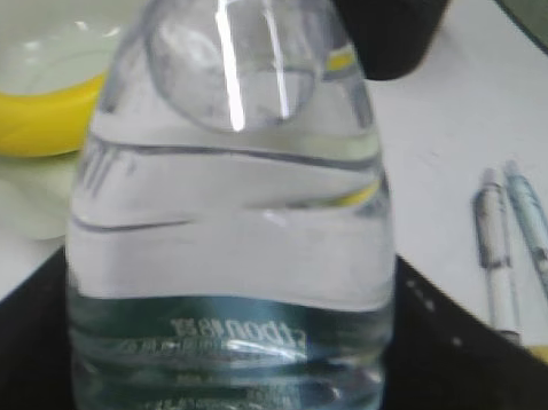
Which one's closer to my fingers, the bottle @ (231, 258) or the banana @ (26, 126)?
The bottle.

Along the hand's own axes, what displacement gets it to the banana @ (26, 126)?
10.1 cm left, then 2.8 cm down, then 17.7 cm forward.

